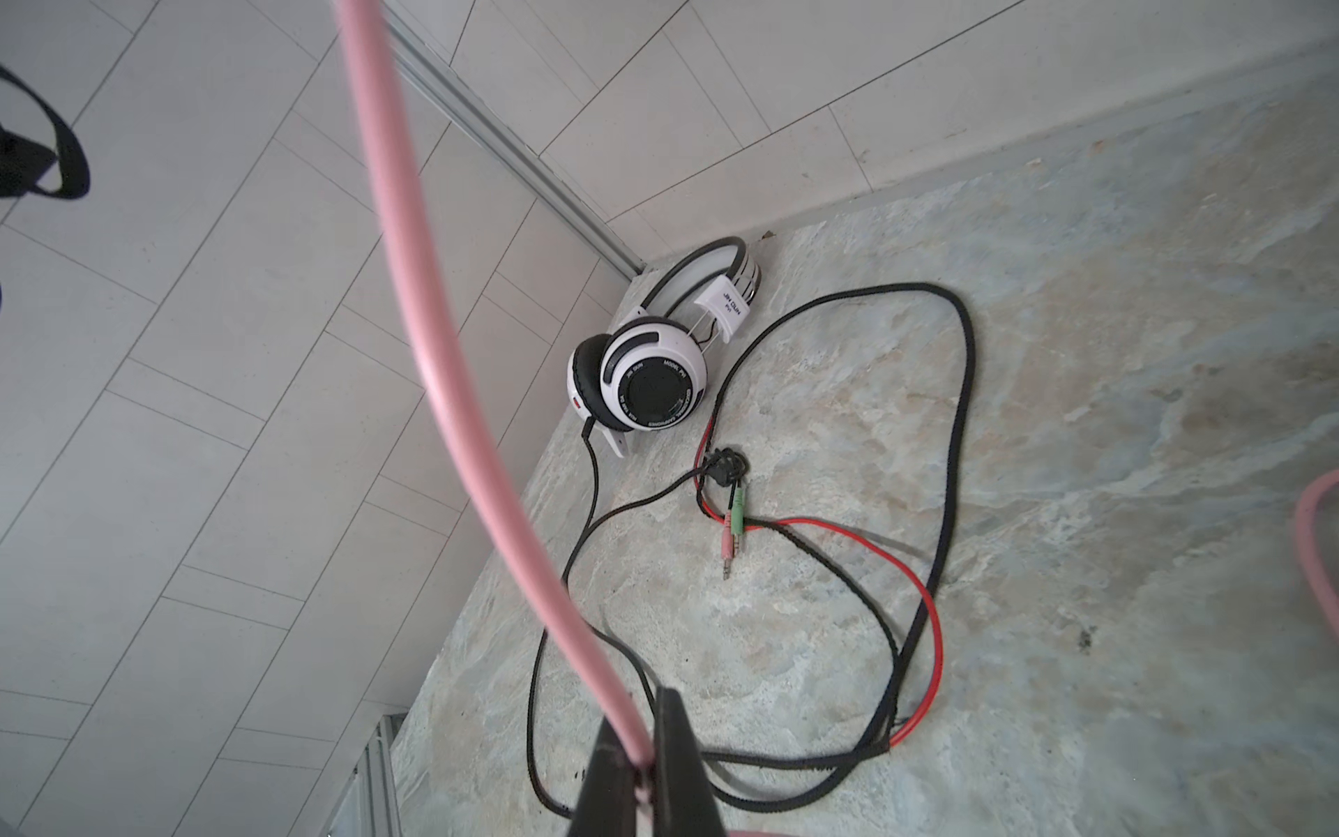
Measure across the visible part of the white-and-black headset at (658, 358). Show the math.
Actual size: about 20.7 cm
Edge pixels: (587, 418), (759, 275)
Size in the image = sqrt((759 - 587)^2 + (418 - 275)^2) = 224 px
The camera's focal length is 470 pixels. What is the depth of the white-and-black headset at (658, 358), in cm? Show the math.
Depth = focal length * actual size / size in the image = 470 * 20.7 / 224 = 43.4 cm
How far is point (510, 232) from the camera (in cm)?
67.5
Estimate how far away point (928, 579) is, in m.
0.241
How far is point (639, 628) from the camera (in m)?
0.382
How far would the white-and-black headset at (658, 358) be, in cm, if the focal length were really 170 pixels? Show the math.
Depth = focal length * actual size / size in the image = 170 * 20.7 / 224 = 15.7 cm
